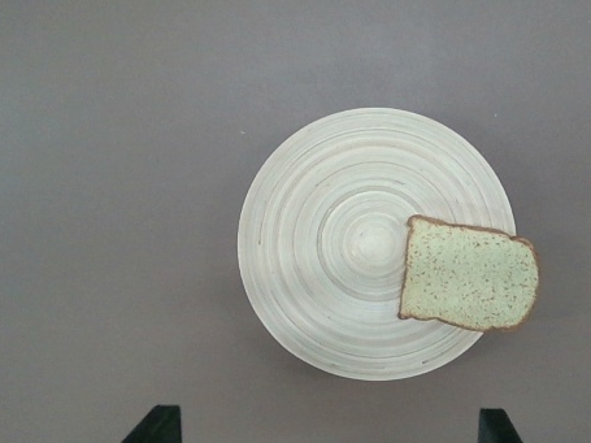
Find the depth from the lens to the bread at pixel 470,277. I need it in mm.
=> 531 mm
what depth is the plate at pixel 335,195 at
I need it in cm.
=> 55.9 cm
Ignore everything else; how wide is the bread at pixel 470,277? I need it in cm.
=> 13.9 cm
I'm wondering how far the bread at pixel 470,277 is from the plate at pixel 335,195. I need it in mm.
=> 171 mm
